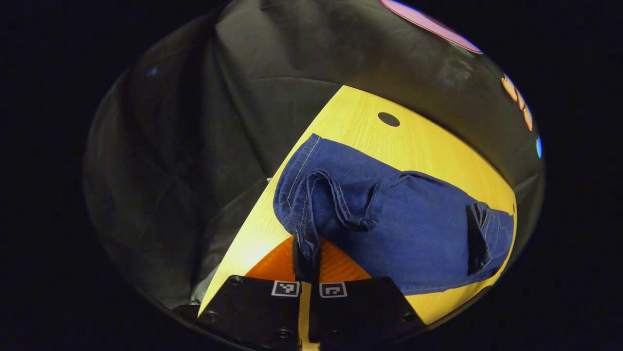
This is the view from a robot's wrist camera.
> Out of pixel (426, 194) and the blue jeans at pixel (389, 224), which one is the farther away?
pixel (426, 194)
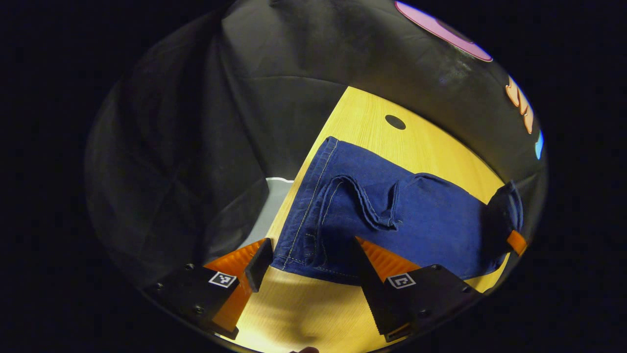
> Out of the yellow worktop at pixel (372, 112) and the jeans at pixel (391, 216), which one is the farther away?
yellow worktop
